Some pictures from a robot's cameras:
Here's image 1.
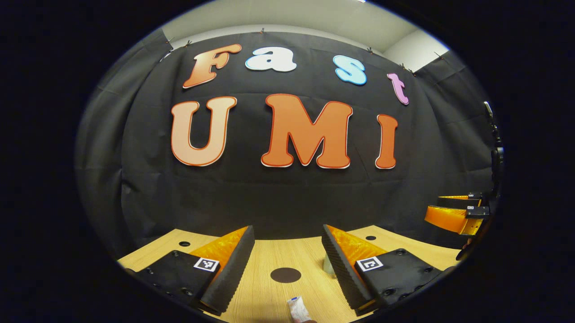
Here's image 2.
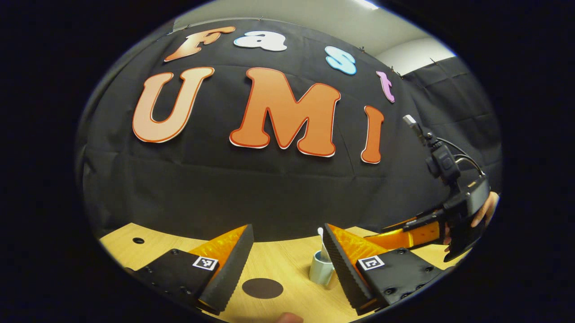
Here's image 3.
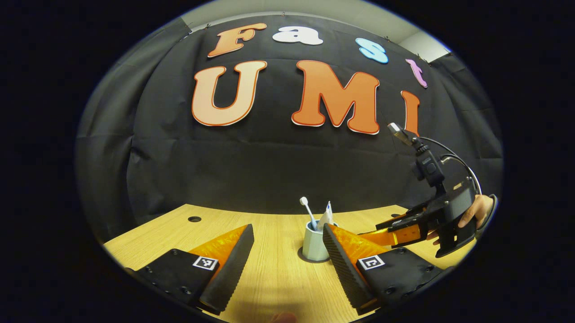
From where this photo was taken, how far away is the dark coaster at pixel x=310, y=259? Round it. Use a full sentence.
The range from the camera to the dark coaster at pixel x=310, y=259 is 12 inches.

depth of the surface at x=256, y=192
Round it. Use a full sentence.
The distance between the lens and the surface at x=256, y=192 is 22 inches.

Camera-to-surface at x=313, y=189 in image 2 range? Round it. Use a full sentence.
The range from the camera to the surface at x=313, y=189 in image 2 is 21 inches.

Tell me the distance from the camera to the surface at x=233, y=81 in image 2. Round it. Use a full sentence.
The distance from the camera to the surface at x=233, y=81 in image 2 is 14 inches.

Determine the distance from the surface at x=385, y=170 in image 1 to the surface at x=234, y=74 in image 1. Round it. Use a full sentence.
The real-world distance between the surface at x=385, y=170 in image 1 and the surface at x=234, y=74 in image 1 is approximately 34 inches.

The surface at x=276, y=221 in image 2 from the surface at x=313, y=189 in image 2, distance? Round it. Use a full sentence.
The surface at x=276, y=221 in image 2 and the surface at x=313, y=189 in image 2 sit about 8 inches from each other.

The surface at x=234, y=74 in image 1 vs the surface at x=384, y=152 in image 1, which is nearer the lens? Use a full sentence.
Comparing how far the surface at x=234, y=74 in image 1 and the surface at x=384, y=152 in image 1 are from the camera, the nearer is the surface at x=234, y=74 in image 1.

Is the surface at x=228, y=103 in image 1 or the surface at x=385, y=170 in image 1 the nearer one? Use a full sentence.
Between the surface at x=228, y=103 in image 1 and the surface at x=385, y=170 in image 1, the one more in the foreground is the surface at x=228, y=103 in image 1.

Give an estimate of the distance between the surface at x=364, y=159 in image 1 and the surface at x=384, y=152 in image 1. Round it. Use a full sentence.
The vector from the surface at x=364, y=159 in image 1 to the surface at x=384, y=152 in image 1 has a length of 5 inches.

